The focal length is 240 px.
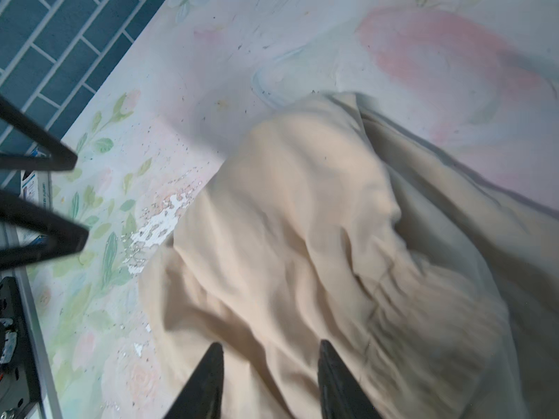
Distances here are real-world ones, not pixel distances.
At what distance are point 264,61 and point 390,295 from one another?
283 mm

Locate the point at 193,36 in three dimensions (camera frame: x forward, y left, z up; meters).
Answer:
(0.368, 0.135, 0.251)

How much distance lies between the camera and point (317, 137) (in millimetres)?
181

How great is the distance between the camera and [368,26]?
0.260m

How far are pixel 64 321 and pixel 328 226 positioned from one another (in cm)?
35.7

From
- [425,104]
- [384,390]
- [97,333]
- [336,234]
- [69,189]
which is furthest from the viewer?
[69,189]

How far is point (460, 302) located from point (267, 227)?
0.115 meters

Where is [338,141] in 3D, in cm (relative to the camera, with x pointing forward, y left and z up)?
(17.3, -4.2, 4.5)

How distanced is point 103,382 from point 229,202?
0.243 metres

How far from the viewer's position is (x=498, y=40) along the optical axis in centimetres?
21.1

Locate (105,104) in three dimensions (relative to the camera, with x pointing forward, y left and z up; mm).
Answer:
(402, 305, 172)

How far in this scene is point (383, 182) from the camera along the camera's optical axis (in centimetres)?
15.1

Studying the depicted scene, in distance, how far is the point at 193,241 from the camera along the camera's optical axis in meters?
0.182

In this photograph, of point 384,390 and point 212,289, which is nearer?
point 384,390

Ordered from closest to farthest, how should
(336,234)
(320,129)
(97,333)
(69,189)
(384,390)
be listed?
(384,390)
(336,234)
(320,129)
(97,333)
(69,189)

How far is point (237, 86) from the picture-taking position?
30.1 cm

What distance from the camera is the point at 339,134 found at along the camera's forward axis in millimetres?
173

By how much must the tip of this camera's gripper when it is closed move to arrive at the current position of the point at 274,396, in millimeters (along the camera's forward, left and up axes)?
(64, -2, -65)

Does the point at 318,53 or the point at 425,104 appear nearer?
the point at 425,104

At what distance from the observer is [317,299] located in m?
0.152

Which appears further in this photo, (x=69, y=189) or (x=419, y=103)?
(x=69, y=189)

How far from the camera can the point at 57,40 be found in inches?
15.61

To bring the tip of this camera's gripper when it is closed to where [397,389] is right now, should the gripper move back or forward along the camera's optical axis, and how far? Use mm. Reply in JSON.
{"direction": "forward", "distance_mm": 26}

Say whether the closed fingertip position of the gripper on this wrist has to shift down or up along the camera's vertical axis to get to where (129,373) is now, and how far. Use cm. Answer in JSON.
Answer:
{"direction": "down", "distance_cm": 10.7}

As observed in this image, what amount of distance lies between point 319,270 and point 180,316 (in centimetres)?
11.4

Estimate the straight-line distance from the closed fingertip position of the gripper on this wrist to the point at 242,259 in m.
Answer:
0.078

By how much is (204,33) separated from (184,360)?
0.404 meters
